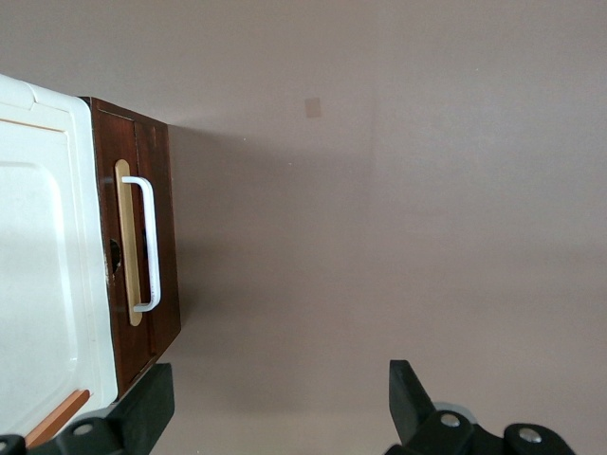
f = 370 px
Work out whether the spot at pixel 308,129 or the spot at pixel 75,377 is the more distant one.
spot at pixel 308,129
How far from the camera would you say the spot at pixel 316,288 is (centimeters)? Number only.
62.0
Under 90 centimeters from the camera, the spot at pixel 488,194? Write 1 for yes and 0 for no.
1
